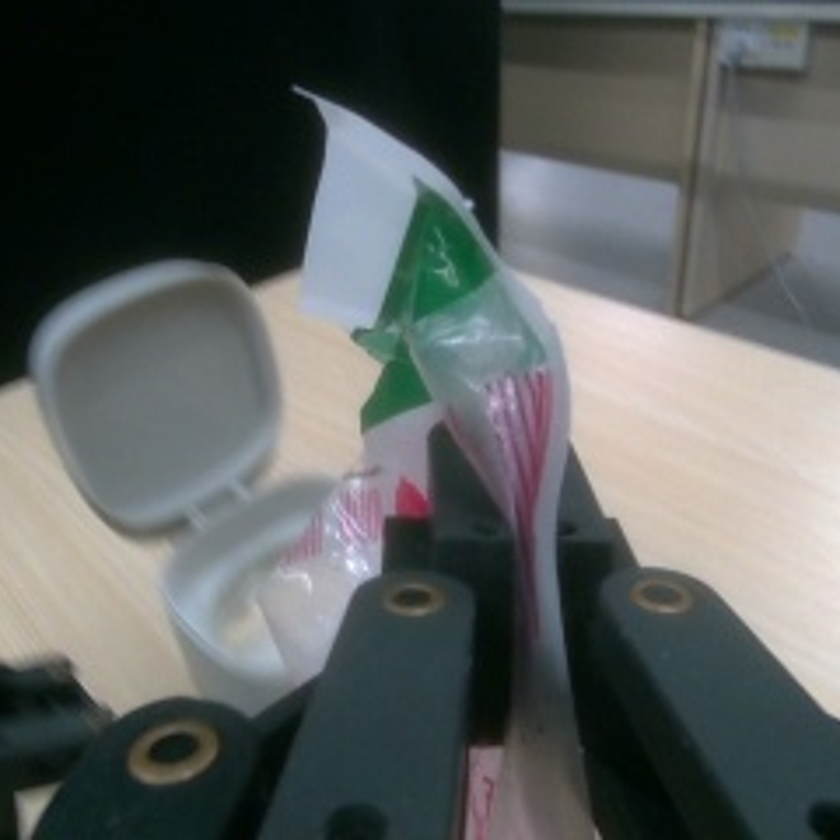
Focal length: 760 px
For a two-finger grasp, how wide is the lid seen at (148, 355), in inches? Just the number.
2.8
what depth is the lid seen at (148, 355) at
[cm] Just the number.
22.3
